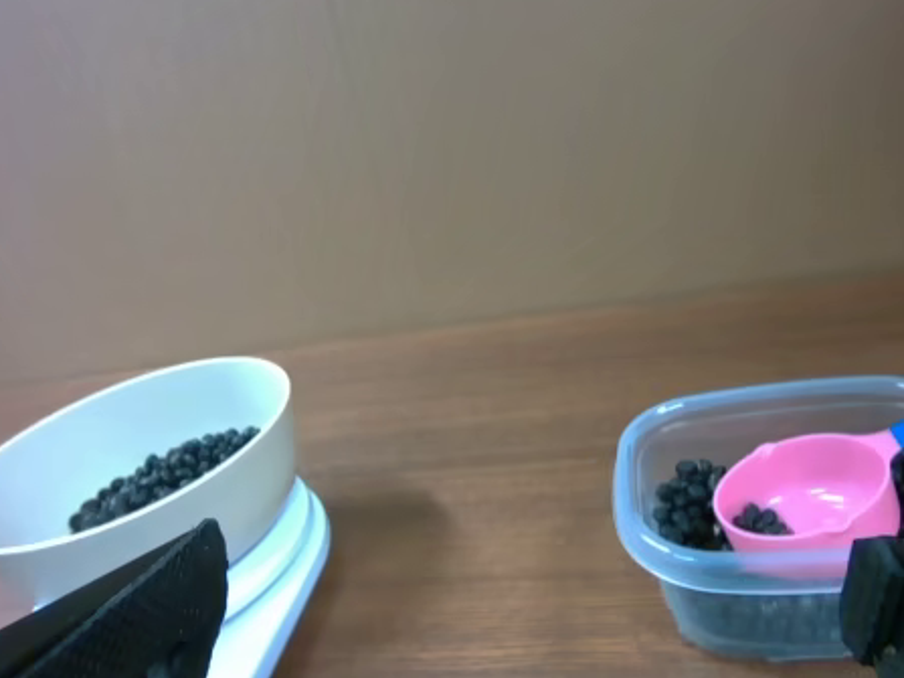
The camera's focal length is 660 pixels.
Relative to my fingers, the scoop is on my right.
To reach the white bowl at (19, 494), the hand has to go left.
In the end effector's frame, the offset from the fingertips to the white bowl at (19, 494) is 28.6 cm to the left, 15.9 cm down and 20.7 cm forward.
